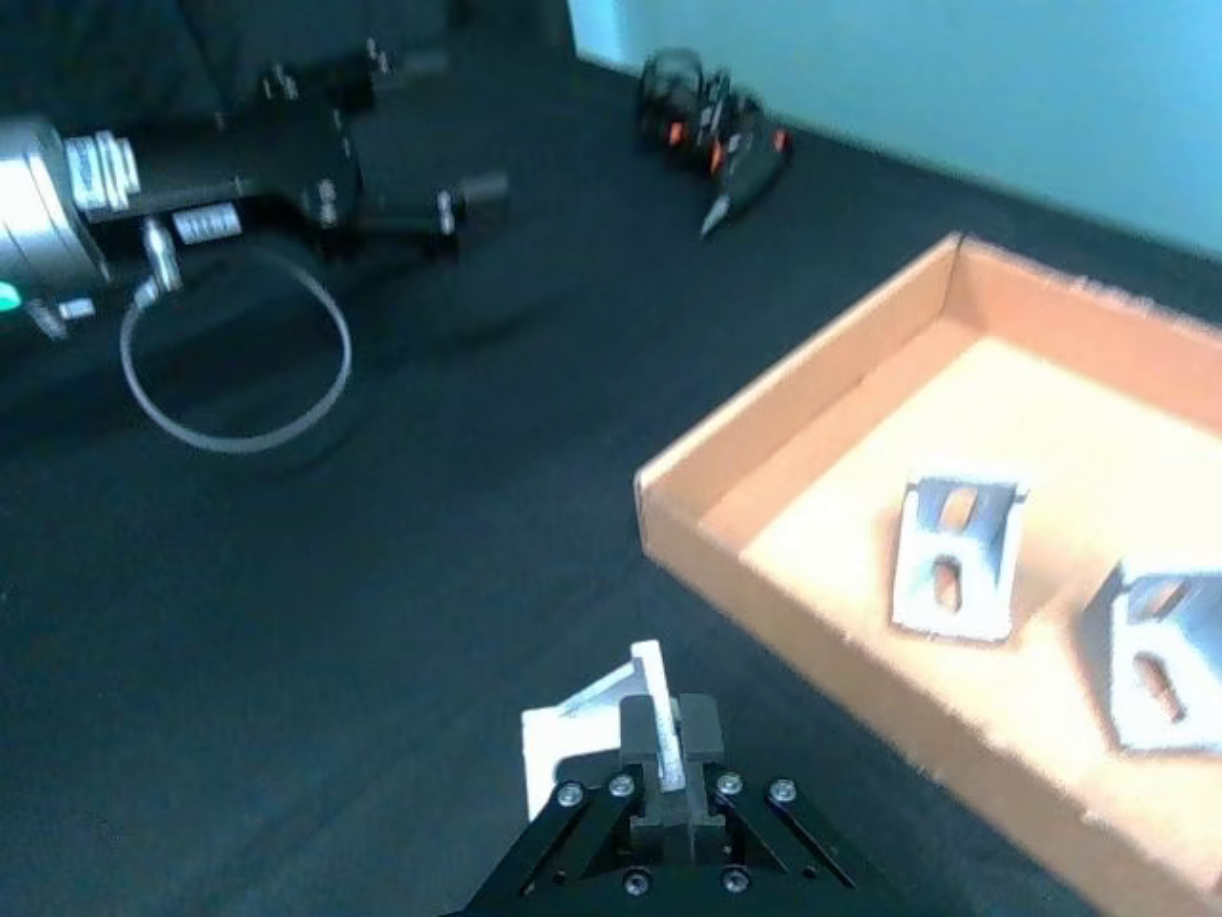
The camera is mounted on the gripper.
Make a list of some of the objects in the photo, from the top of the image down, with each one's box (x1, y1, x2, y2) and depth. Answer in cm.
1. black orange clamp: [636, 50, 792, 235], 45.8 cm
2. cardboard box: [636, 237, 1222, 917], 28.9 cm
3. silver metal bracket: [892, 476, 1027, 642], 26.1 cm
4. silver metal bracket: [1079, 564, 1222, 753], 23.2 cm

